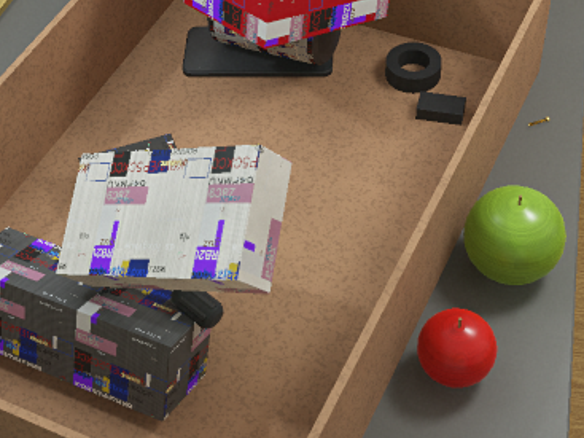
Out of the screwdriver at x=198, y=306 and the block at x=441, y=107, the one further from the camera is the block.
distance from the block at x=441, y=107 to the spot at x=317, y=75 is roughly 5.2 inches
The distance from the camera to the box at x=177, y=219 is 32.1 inches.
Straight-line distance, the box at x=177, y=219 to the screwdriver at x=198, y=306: 3.5 inches.
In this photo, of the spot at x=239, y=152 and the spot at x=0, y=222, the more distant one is the spot at x=0, y=222.
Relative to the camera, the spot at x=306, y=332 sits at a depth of 37.8 inches.
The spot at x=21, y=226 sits 41.2 inches from the camera.
